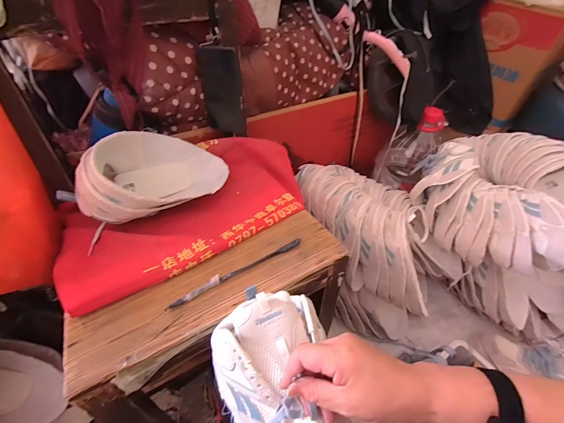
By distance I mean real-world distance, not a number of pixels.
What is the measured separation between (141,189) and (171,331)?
0.279 metres

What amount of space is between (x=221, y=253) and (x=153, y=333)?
0.150 metres

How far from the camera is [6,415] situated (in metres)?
0.499

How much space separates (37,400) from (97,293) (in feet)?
1.161

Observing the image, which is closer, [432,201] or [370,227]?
[370,227]

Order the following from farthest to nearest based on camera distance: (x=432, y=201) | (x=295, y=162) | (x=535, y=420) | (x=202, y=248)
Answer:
(x=295, y=162), (x=432, y=201), (x=202, y=248), (x=535, y=420)

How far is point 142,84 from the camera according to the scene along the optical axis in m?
0.499

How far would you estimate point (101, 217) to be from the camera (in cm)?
46.8

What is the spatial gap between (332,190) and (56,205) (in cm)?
57.7

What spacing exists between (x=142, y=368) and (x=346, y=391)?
26.3cm

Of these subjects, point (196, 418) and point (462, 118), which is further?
point (462, 118)

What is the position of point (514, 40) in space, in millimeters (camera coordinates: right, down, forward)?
(707, -519, 891)

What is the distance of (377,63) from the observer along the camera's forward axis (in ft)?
2.810

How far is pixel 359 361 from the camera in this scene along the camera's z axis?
27.0 centimetres

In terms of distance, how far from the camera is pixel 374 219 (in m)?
0.700

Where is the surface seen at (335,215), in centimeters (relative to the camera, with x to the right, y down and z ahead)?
(13.2, 1.0, 72.8)

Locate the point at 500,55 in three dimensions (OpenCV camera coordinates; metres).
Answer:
(0.699, -0.499, 0.938)

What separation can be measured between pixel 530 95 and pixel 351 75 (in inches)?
23.38

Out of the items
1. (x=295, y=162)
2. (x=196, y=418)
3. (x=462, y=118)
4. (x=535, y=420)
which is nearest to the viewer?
(x=535, y=420)

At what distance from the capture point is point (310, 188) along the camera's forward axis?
0.770m

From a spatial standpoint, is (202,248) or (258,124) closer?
(202,248)

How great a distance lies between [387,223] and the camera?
2.255 ft

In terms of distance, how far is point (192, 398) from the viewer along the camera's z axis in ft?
2.307
